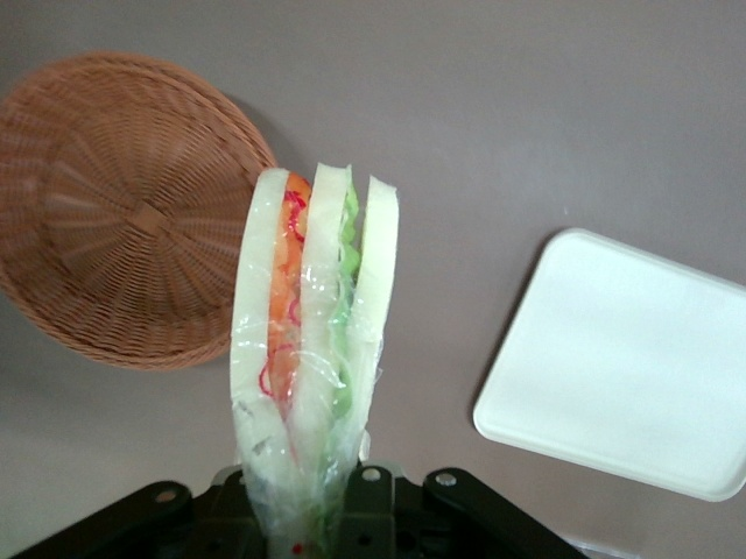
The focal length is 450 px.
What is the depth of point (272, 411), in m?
0.119
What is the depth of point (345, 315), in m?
0.136
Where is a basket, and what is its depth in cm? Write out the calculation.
Pixel: (131, 162)
Edges: (81, 353), (157, 61)
Apparent size = sqrt((157 - 81)^2 + (353 - 61)^2) = 302 px
Actual size: about 28.7 cm
Depth = focal length * actual size / apparent size = 450 * 28.7 / 302 = 42.8 cm
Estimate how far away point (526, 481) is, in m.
0.574
